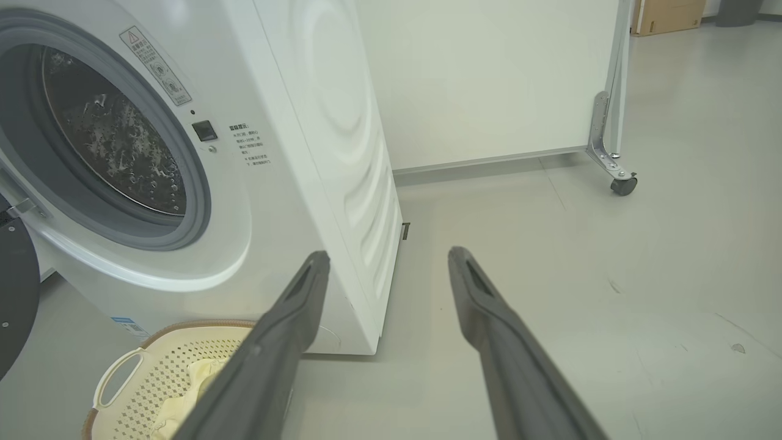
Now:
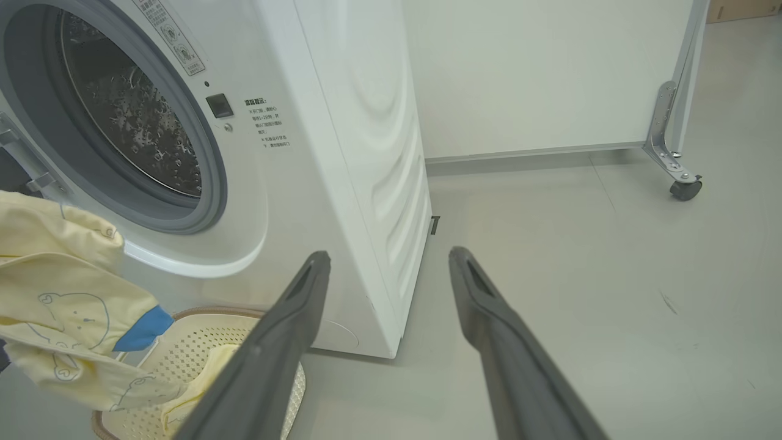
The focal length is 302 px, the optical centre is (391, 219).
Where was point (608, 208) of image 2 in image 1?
[559, 205]
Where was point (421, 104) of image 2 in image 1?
[387, 119]
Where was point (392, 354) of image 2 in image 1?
[373, 351]
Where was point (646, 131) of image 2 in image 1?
[586, 136]
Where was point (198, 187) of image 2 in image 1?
[175, 206]
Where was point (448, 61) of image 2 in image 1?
[408, 80]
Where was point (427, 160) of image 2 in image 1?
[395, 171]
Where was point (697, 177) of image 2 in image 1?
[633, 174]
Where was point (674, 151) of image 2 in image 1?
[614, 153]
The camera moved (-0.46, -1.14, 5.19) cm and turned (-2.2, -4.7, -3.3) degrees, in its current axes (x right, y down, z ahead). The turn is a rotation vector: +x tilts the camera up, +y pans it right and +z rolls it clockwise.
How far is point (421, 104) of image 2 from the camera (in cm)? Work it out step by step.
Match in image 1: (387, 119)
Lens distortion: small
With the camera's turn undone = (387, 119) rotated by (2.2, 4.7, 3.3) degrees = (418, 106)
Disparity in x = 418 − 421 = -3 px, too small to triangulate
Estimated depth ≈ 88.3 cm
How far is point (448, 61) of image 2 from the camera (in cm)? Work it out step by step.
Match in image 1: (408, 80)
Lens distortion: small
With the camera's turn undone = (408, 80) rotated by (2.2, 4.7, 3.3) degrees = (442, 66)
Disparity in x = 442 − 448 = -6 px, too small to triangulate
Estimated depth ≈ 80.1 cm
